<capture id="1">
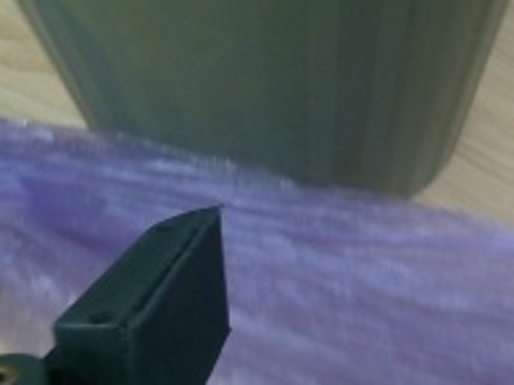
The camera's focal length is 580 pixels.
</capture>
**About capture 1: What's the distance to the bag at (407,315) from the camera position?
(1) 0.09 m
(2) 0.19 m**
(2) 0.19 m

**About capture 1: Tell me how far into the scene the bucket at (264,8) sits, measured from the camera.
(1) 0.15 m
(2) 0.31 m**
(1) 0.15 m

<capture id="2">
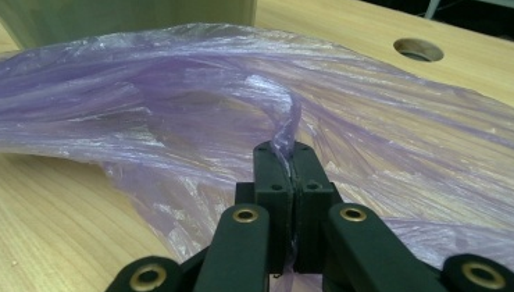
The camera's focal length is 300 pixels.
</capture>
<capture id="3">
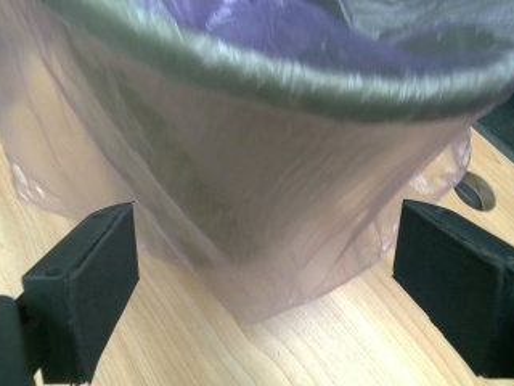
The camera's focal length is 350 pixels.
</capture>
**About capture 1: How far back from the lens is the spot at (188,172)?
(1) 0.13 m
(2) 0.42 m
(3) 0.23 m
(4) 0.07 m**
(3) 0.23 m

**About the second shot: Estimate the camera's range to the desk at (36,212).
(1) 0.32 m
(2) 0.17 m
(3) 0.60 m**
(2) 0.17 m

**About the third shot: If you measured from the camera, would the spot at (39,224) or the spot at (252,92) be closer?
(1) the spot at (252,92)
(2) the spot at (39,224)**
(1) the spot at (252,92)

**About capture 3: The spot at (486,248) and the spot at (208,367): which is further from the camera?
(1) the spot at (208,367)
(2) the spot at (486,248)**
(1) the spot at (208,367)

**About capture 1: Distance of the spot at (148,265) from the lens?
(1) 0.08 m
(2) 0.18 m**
(1) 0.08 m

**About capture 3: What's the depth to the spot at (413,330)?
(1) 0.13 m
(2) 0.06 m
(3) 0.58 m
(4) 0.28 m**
(4) 0.28 m

